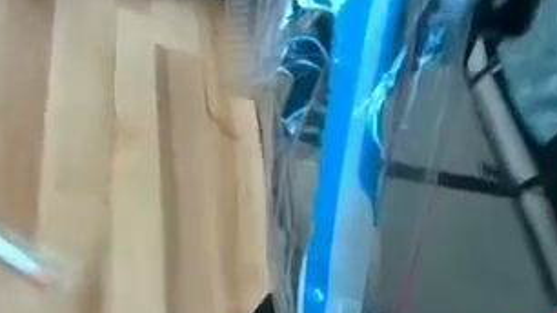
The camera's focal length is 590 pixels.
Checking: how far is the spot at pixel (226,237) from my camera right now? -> 45.3 cm
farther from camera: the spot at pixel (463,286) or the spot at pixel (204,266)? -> the spot at pixel (463,286)
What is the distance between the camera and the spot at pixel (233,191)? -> 48.3 cm
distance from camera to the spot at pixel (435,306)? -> 167.1 cm
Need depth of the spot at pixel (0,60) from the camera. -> 45.3 cm
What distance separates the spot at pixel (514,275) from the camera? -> 190.3 cm
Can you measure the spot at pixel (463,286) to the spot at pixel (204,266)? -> 150.3 cm
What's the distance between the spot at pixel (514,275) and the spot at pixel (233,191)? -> 166.6 cm
